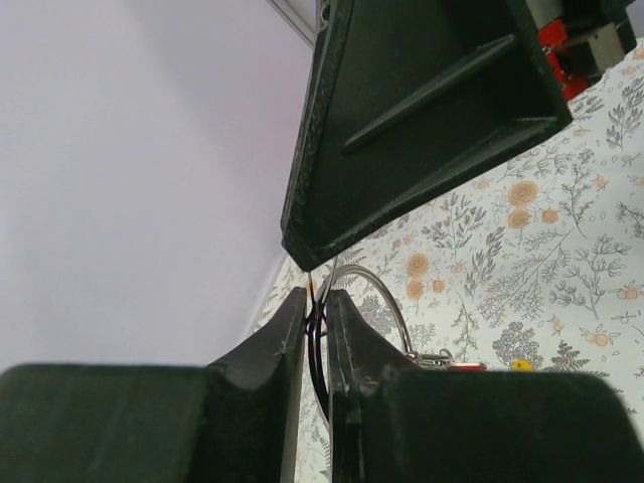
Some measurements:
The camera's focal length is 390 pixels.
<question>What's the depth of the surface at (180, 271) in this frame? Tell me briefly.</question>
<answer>The surface at (180, 271) sits 750 mm from the camera.</answer>
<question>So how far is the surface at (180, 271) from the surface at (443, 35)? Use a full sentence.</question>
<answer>Taking depth into account, the surface at (180, 271) and the surface at (443, 35) are 726 mm apart.</answer>
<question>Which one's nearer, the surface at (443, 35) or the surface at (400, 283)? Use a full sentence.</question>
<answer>Out of the surface at (443, 35) and the surface at (400, 283), closest to the camera is the surface at (443, 35).</answer>
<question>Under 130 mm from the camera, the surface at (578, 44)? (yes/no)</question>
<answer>yes</answer>
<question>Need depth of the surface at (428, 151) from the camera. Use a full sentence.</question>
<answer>The camera is separated from the surface at (428, 151) by 109 mm.</answer>
